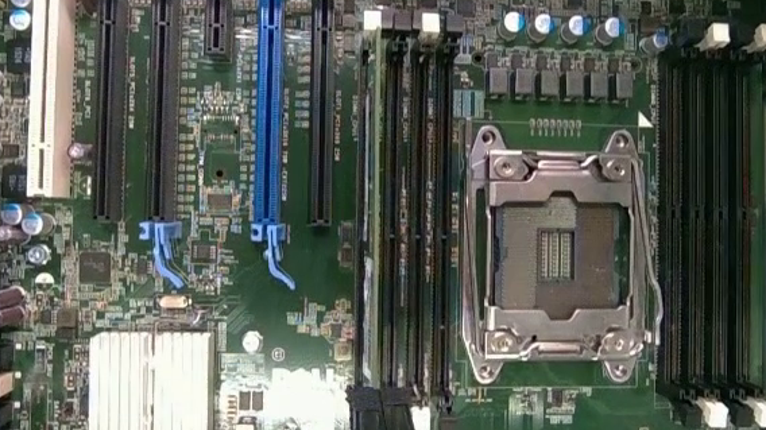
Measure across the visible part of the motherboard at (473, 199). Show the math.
True span ~ 30.3 cm
Opposite edges: (3, 201), (758, 199)
Apparent span = sqrt((758 - 3)**2 + (201 - 199)**2) = 755 px
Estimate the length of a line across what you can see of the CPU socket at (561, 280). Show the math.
True span ~ 8.3 cm
Opposite edges: (561, 152), (561, 360)
Apparent span = 360 - 152 = 208 px
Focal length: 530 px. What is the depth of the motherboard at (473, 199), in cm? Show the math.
Distance = focal length * true span / apparent span = 530 * 30.3 / 755 = 21.3 cm
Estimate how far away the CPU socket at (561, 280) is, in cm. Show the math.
Distance = focal length * true span / apparent span = 530 * 8.3 / 208 = 21.1 cm
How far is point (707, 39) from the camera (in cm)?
20.4
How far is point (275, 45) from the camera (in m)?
0.20
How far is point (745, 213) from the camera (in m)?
0.22
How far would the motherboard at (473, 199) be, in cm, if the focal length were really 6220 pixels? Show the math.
Distance = focal length * true span / apparent span = 6220 * 30.3 / 755 = 249.6 cm
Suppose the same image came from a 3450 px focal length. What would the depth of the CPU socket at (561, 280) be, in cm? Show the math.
Distance = focal length * true span / apparent span = 3450 * 8.3 / 208 = 137.7 cm
